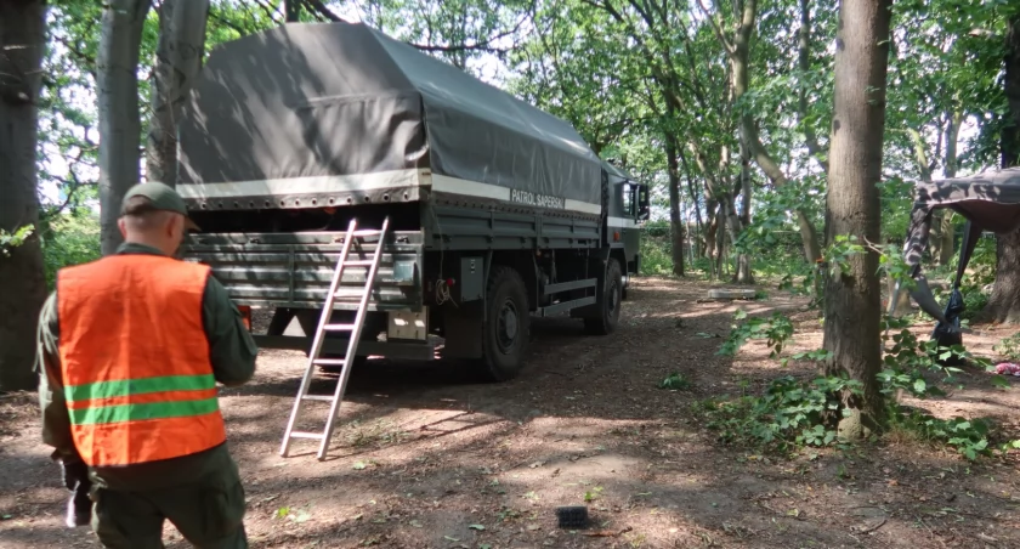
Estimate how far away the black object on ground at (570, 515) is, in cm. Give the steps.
Endpoints: (555, 516), (588, 516)
Real size ≈ 17.6 cm
Apparent size = 588 − 555 = 33 px
Focal length ≈ 630 px
Distance = focal length × real size / apparent size = 630 × 17.6 / 33 = 336.0 cm
